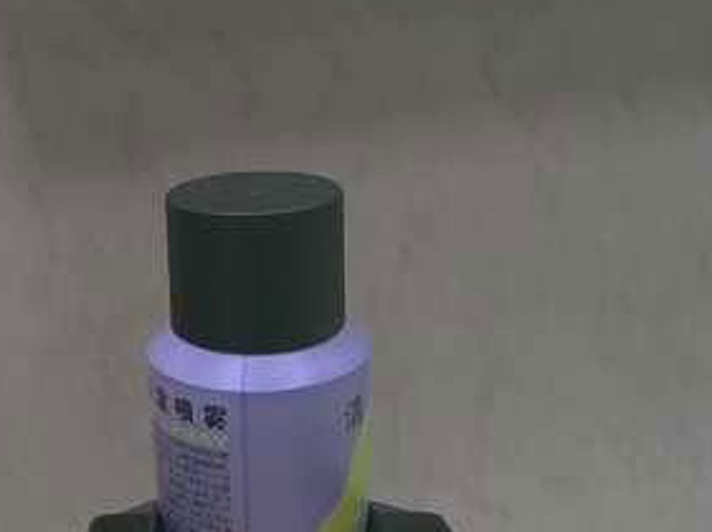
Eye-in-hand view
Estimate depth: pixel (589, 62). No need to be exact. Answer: 485 millimetres.
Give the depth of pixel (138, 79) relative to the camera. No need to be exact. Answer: 446 millimetres.
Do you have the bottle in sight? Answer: Yes.
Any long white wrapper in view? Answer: No.
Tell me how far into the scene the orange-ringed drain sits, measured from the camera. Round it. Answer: No orange-ringed drain visible.
